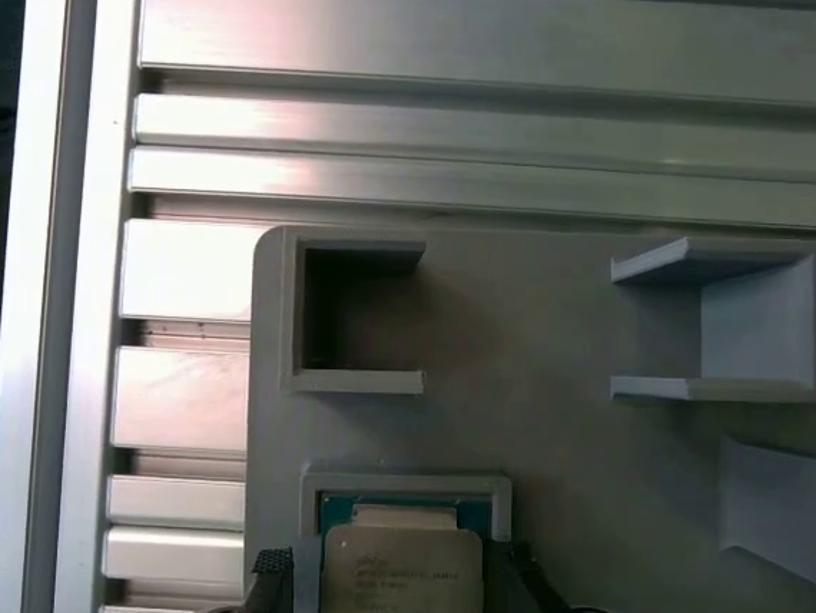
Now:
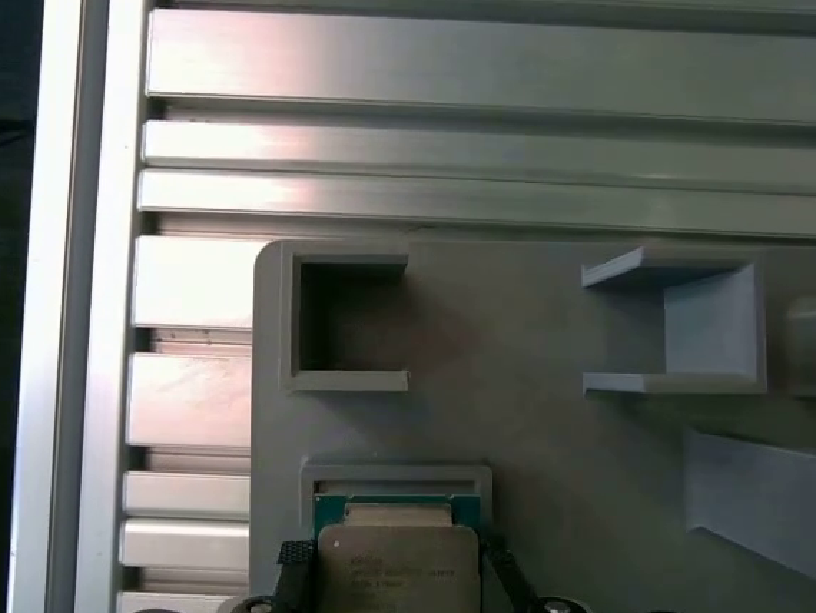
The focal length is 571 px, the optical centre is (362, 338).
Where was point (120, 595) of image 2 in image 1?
[102, 608]
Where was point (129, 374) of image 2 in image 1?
[116, 370]
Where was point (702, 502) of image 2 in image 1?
[739, 518]
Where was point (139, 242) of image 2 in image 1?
[129, 227]
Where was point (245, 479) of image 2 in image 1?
[241, 485]
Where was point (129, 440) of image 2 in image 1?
[114, 441]
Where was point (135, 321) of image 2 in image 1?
[123, 312]
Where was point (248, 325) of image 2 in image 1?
[246, 318]
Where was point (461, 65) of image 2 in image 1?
[482, 38]
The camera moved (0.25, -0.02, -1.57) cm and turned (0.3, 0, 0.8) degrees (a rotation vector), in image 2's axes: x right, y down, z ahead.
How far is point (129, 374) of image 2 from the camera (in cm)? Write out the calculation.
Same point in image 1: (116, 370)
Lens distortion: small
Without the rotation = (116, 370) rotated by (-0.3, 0, -0.8) degrees = (116, 376)
Parallax in x = 116 - 129 = -13 px
Pixels from centre = 116 - 362 = -246 px
Depth = (focal length * move right - pixels from centre * move ahead) / parallax = (571 * 0.25 - (-246) * (-1.57)) / (-13) = (142.75 - 386.22) / (-13) = -243.47 / (-13) = 18.7 cm
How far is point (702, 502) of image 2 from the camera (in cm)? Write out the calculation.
Same point in image 1: (739, 518)
Lens distortion: small
Without the rotation = (739, 518) rotated by (-0.3, 0, -0.8) degrees = (742, 516)
Parallax in x = 742 - 702 = 40 px
Pixels from centre = 742 - 362 = 380 px
Depth = (focal length * move right - pixels from centre * move ahead) / parallax = (571 * 0.25 - 380 * (-1.57)) / 40 = (142.75 - (-596.6)) / 40 = 739.35 / 40 = 18.5 cm
